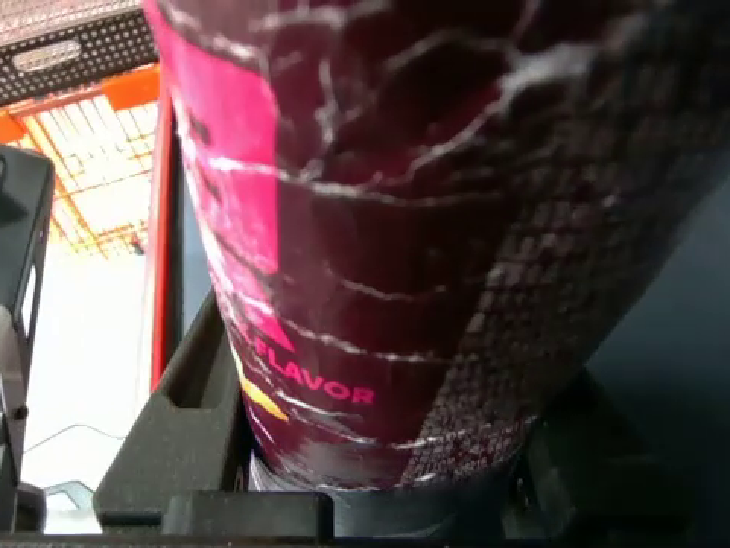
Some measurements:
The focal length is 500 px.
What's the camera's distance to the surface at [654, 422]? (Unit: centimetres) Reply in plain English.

It's 17.7 centimetres away.

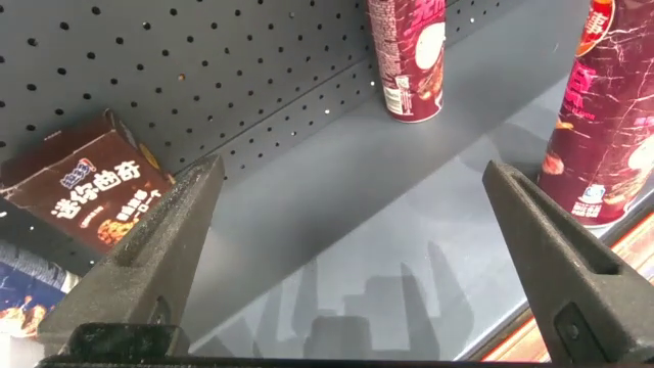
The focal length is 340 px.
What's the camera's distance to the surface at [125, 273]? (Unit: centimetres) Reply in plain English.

It's 7.4 centimetres away.

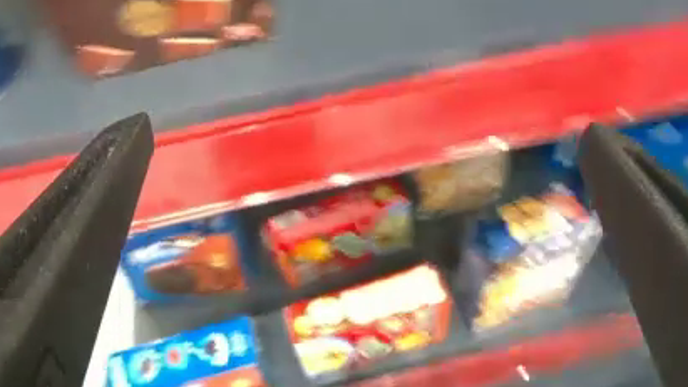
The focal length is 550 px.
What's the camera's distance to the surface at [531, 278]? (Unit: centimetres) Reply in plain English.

It's 50.1 centimetres away.

